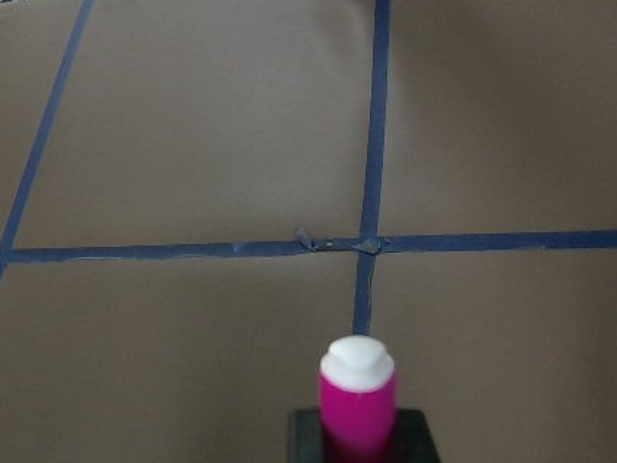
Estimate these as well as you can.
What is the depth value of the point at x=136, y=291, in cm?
41.0 centimeters

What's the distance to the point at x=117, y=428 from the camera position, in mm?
374 millimeters

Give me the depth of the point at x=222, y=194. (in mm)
424 millimeters

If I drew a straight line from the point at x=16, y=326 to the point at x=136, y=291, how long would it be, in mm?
82 millimeters

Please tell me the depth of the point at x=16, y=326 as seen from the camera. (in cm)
42.3 centimeters

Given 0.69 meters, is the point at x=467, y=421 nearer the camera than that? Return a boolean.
true

